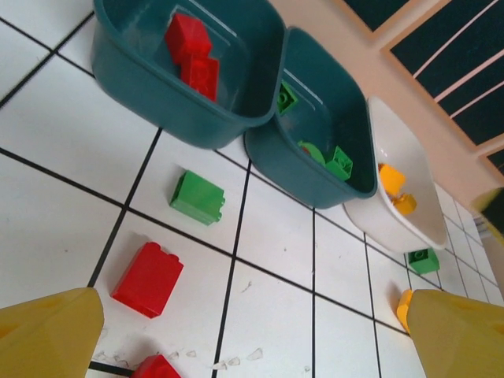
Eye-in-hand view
Question: Would tapping the dark teal container located at (135, 70) from the left move it closer to the middle of the image?
Options: yes | no
Answer: yes

Question: When the dark teal container located at (135, 70) is dragged toward the photo's centre, which side of it trails, left or right?
Options: left | right
Answer: left

